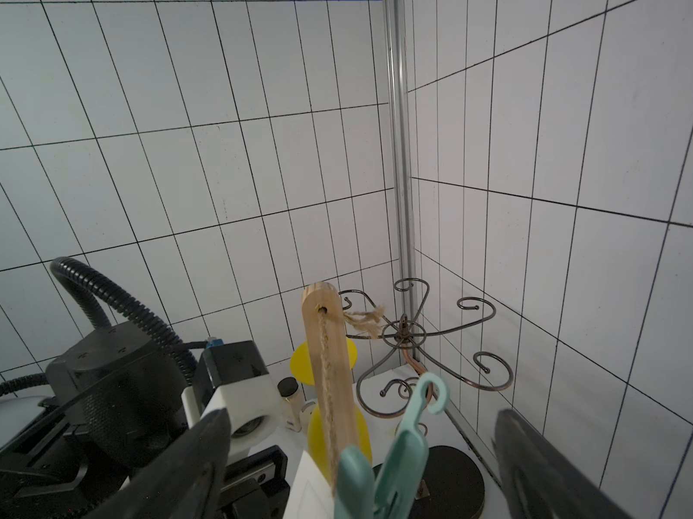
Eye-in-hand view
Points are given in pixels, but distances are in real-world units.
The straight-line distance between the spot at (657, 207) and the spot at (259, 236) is 592 mm.
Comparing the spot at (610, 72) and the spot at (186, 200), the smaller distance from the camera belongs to the spot at (610, 72).
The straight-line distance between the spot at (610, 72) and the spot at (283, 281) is 599 mm.
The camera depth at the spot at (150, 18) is 476 mm.
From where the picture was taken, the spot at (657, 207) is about 234 mm away.
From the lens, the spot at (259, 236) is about 621 mm away.
